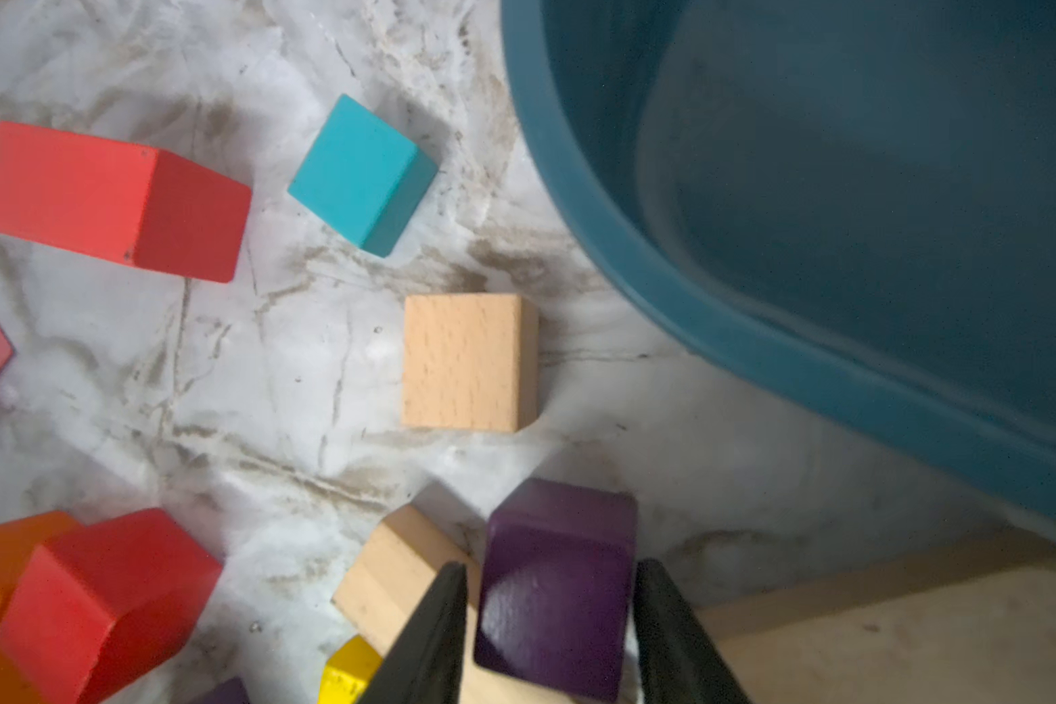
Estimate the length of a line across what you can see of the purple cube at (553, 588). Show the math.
Actual span ≈ 2.8 cm
Edges: (482, 579), (630, 598)
Span in pixels = sqrt((630 - 482)^2 + (598 - 579)^2) = 149 px
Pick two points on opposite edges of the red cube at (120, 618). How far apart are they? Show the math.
Actual span ≈ 4.3 cm
Edges: (50, 540), (161, 663)
Span in pixels = sqrt((161 - 50)^2 + (663 - 540)^2) = 166 px
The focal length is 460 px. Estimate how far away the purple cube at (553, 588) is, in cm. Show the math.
Distance = focal length * actual span / span in pixels = 460 * 2.8 / 149 = 8.6 cm
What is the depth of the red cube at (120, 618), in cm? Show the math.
Distance = focal length * actual span / span in pixels = 460 * 4.3 / 166 = 11.9 cm
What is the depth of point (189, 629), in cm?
13.6
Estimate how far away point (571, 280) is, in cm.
12.1
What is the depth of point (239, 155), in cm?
14.7
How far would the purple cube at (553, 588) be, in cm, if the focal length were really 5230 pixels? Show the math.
Distance = focal length * actual span / span in pixels = 5230 * 2.8 / 149 = 98.3 cm
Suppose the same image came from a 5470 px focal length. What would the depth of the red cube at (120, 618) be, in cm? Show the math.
Distance = focal length * actual span / span in pixels = 5470 * 4.3 / 166 = 141.7 cm
